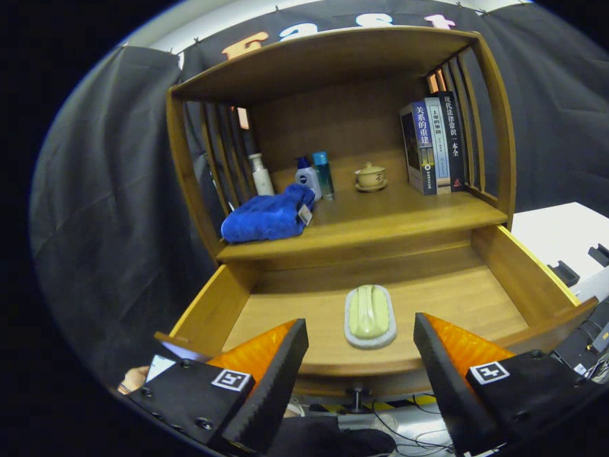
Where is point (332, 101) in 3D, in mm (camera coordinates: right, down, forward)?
(60, -442, 587)

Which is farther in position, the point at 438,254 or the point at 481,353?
the point at 438,254

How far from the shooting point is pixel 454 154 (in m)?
0.407

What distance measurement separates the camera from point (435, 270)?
1.282ft

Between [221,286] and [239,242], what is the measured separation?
0.373 ft

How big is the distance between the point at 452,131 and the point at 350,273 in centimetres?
43.7

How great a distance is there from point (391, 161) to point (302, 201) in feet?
1.111

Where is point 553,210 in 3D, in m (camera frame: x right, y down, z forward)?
(0.860, -0.082, 0.432)

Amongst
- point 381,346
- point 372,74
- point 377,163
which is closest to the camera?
point 381,346

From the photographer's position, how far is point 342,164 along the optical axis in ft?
2.216

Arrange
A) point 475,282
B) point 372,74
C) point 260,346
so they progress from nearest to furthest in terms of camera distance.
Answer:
point 260,346, point 475,282, point 372,74

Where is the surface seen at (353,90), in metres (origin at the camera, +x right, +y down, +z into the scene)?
(0.117, -0.477, 0.557)

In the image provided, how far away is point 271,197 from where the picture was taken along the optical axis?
1.730 feet

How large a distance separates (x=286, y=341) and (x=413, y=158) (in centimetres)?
57.4

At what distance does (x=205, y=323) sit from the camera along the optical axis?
0.339 meters

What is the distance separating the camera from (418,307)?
32.0 cm

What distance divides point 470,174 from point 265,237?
0.472m

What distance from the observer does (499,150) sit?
250 mm

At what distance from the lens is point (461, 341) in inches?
3.12

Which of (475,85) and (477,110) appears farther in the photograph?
(475,85)

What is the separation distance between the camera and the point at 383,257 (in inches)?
19.22

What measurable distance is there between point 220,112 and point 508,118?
642mm

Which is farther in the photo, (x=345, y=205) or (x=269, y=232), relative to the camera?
(x=345, y=205)
